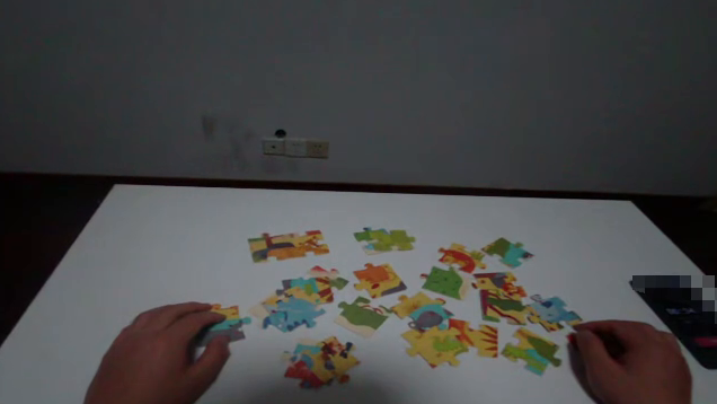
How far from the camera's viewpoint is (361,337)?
354 millimetres

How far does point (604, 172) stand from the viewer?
1.631 meters

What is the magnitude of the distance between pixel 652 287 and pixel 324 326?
45.4 centimetres

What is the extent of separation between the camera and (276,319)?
36.3cm

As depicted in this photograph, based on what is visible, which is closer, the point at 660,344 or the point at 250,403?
the point at 250,403

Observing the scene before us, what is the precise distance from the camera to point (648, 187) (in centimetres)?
159.8

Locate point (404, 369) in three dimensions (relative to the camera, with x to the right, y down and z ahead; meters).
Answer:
(0.050, 0.229, 0.323)

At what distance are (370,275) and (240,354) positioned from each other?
0.663 feet

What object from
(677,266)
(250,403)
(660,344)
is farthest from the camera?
(677,266)

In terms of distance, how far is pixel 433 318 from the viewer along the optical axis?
0.385m

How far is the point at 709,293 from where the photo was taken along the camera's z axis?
1.473 ft

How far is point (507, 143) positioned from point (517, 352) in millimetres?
1418

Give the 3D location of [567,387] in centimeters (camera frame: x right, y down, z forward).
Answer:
(22.6, 25.7, 32.7)

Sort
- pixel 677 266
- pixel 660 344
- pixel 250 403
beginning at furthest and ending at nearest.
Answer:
pixel 677 266 > pixel 660 344 > pixel 250 403

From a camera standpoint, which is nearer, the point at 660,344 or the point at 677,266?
the point at 660,344

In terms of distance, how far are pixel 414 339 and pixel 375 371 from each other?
0.067 meters

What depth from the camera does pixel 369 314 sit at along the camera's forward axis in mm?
384

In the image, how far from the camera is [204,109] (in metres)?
1.374

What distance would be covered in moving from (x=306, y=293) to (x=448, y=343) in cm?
18.3

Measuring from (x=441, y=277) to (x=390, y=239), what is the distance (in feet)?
0.337

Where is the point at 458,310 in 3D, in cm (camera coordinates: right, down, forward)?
(12.3, 17.3, 40.2)

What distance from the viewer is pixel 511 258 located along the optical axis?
501 millimetres
